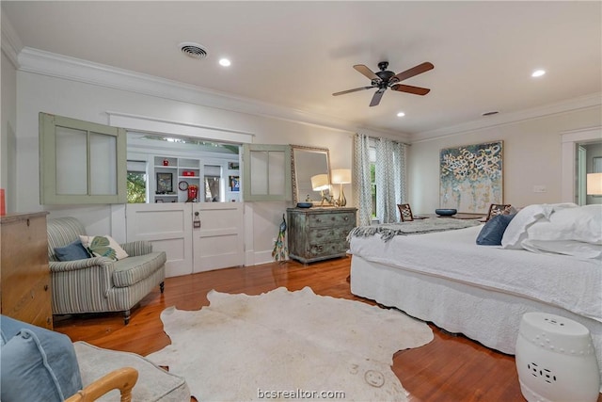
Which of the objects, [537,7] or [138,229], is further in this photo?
[138,229]

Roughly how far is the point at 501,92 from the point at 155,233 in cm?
532

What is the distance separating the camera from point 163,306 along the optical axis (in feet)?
8.90

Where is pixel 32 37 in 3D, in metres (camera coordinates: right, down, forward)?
(-2.52, -1.54, 2.52)

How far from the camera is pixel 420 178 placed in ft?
20.9

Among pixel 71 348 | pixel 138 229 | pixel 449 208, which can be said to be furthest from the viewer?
pixel 449 208

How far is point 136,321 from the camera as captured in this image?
2383 millimetres

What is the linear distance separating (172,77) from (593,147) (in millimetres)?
8112

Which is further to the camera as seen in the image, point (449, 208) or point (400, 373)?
point (449, 208)

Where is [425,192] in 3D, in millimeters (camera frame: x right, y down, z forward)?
(2921, -198, 6285)

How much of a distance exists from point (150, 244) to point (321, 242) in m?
2.46

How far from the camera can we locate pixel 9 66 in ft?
8.42

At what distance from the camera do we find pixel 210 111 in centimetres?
393

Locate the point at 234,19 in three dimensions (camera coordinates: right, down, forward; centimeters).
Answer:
(-57, -156, 231)

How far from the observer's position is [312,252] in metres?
4.31

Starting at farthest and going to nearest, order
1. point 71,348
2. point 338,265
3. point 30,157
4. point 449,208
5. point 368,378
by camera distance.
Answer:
1. point 449,208
2. point 338,265
3. point 30,157
4. point 368,378
5. point 71,348

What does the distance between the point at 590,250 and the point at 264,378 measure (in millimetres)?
2094

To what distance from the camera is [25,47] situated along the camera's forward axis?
8.77 feet

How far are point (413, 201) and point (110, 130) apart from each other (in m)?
6.08

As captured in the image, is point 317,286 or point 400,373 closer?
point 400,373

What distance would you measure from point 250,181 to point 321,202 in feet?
4.64

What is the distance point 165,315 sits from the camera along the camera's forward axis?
2.48 meters

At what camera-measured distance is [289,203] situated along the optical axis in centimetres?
470
